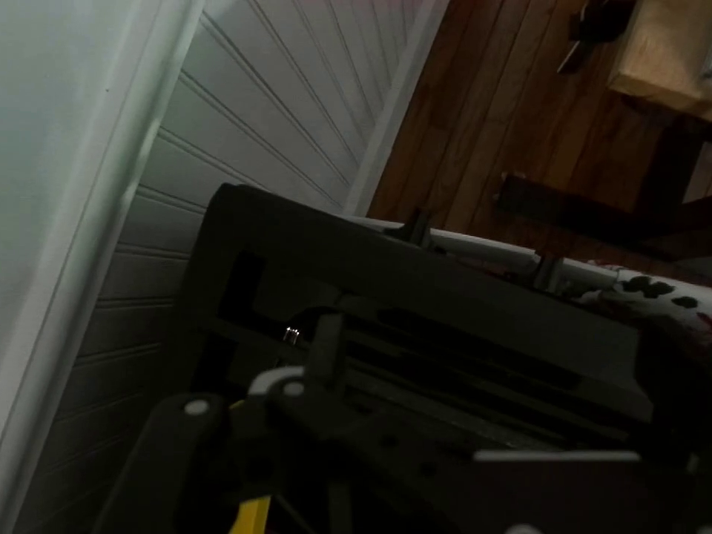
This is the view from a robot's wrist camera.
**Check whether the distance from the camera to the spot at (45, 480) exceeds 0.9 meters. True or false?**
False

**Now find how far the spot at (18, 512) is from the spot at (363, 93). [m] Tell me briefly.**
Roughly 0.79 meters.

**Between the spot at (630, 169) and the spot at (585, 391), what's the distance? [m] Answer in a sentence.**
It comes to 1.14 meters.

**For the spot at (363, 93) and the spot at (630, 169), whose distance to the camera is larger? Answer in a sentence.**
That's the spot at (630, 169).

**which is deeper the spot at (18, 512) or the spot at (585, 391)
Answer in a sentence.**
The spot at (18, 512), it's more distant.

